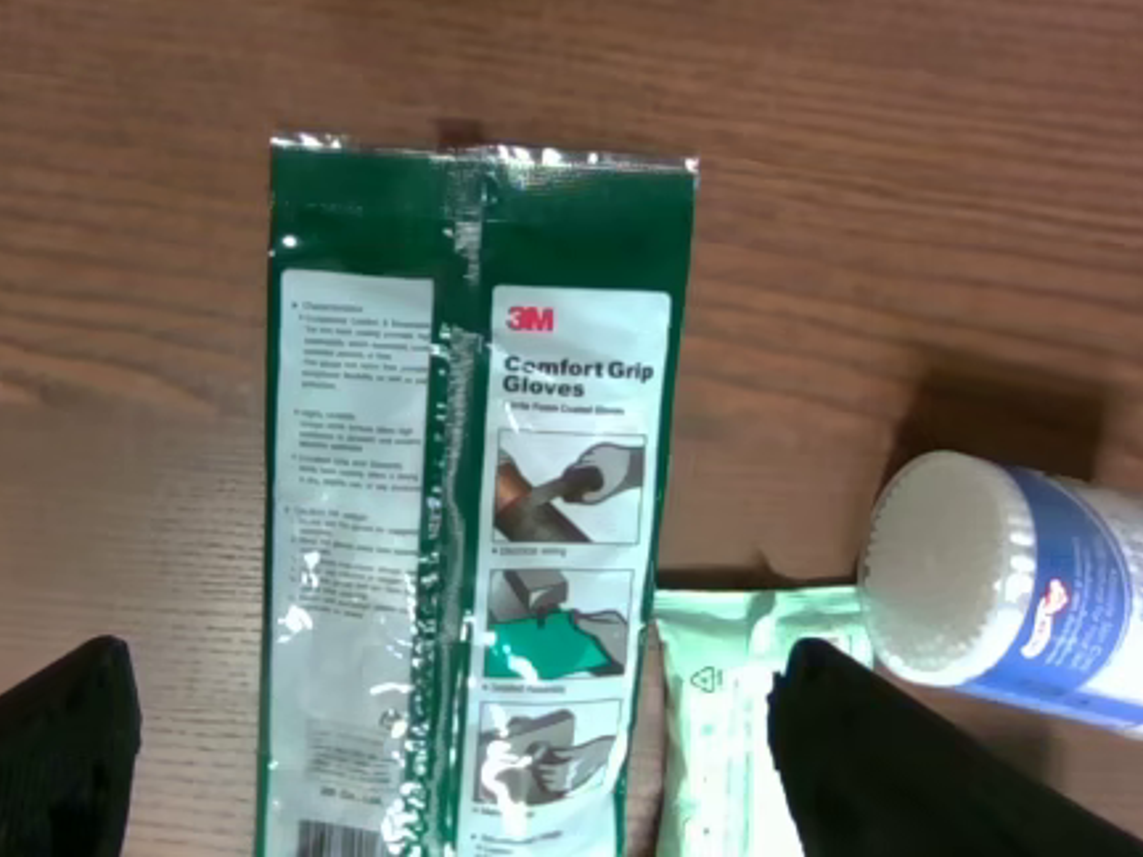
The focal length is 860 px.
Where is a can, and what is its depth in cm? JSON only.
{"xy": [1067, 593], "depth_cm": 24.3}
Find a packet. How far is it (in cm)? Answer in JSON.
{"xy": [480, 265], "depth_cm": 28.2}
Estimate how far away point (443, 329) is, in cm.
28.3
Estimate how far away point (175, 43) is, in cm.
27.6
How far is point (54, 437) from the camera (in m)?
0.293
